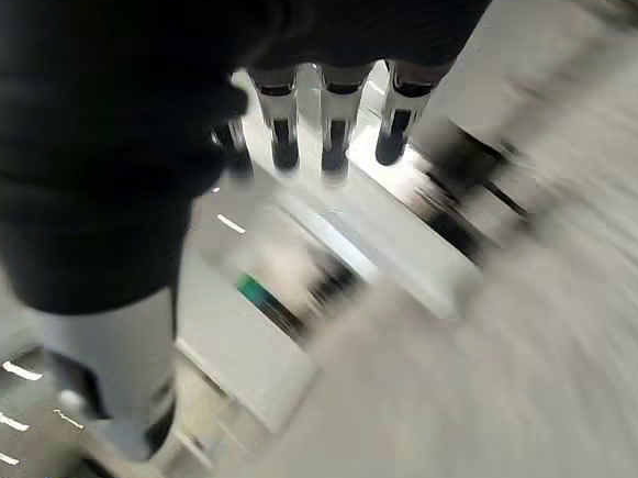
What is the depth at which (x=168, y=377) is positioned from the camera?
7.6cm

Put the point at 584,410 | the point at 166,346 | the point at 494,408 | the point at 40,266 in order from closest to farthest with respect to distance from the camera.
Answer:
the point at 40,266 < the point at 166,346 < the point at 584,410 < the point at 494,408

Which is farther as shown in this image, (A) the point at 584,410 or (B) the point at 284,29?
(A) the point at 584,410

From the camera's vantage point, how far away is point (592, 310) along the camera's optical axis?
3.848ft

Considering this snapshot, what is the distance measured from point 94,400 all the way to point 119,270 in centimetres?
3.3

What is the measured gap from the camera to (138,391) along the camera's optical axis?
0.069 metres

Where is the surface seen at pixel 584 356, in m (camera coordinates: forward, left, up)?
(1.067, -0.801, -0.355)

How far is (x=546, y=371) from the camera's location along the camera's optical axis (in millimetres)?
1139

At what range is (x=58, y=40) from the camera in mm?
42

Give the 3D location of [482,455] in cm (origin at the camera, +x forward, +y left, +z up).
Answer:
(108.7, -50.9, -67.4)

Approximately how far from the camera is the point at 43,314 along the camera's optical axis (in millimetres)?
55

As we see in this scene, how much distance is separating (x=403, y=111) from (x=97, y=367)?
0.425 feet

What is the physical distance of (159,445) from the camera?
0.087m

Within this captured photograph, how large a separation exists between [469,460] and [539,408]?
27.6 cm

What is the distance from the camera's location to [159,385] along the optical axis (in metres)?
0.073

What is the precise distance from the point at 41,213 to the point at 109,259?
1.1 centimetres

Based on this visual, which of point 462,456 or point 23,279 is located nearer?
point 23,279

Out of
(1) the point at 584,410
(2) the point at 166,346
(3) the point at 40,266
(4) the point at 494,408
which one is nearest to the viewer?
(3) the point at 40,266

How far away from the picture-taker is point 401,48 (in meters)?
0.080

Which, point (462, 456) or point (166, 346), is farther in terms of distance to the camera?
point (462, 456)

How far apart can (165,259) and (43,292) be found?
0.018 meters

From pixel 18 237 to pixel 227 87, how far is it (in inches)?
1.54

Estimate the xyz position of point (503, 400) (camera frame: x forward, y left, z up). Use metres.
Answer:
(1.191, -0.625, -0.548)
